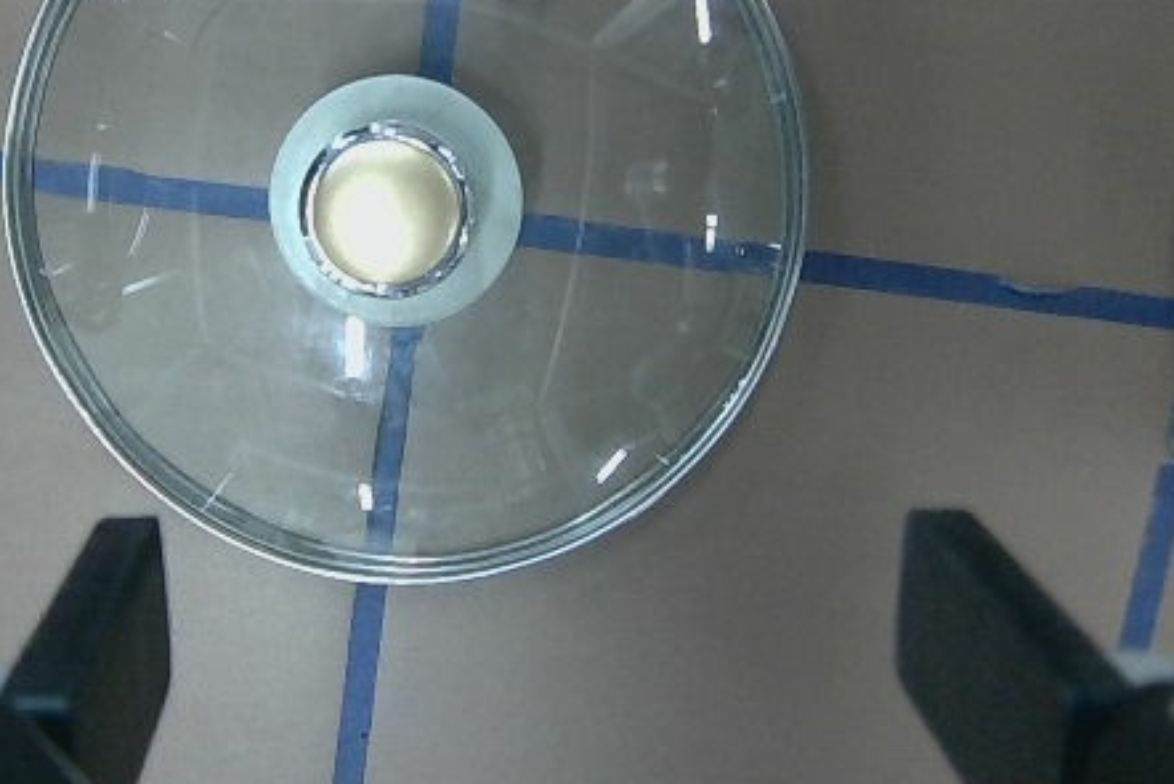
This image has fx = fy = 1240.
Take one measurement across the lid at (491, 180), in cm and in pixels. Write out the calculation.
Actual span: about 23.8 cm
Edges: (6, 180), (803, 180)
Apparent span = 803 - 6 = 797 px
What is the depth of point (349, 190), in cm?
31.1
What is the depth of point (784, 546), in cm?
38.5
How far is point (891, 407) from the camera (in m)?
0.377
